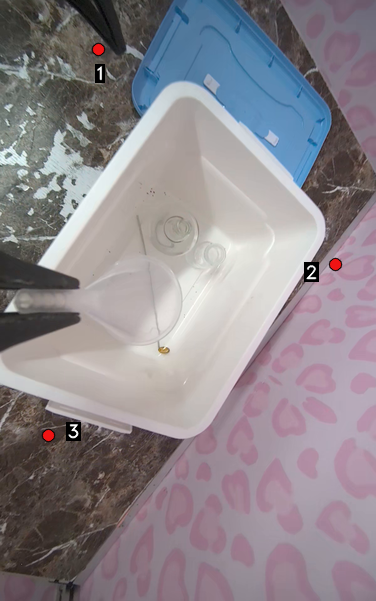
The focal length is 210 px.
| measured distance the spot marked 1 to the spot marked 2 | 0.588 m |
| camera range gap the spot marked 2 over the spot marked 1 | 0.211 m |
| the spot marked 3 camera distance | 0.366 m |
